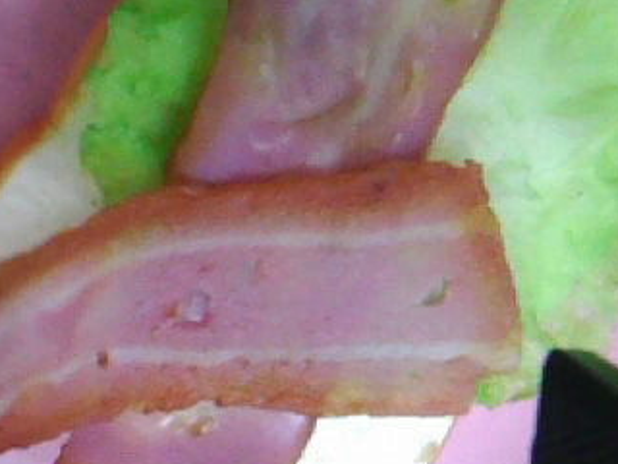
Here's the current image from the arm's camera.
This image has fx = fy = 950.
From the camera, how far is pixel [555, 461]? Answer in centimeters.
Roughly 12.3 cm.
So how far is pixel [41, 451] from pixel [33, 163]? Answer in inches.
Roughly 2.7 in.
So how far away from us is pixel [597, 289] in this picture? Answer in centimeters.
Roughly 19.1 cm.
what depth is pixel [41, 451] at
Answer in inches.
Roughly 7.6 in.
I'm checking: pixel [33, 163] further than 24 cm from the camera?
No.
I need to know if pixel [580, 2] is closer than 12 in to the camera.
Yes.
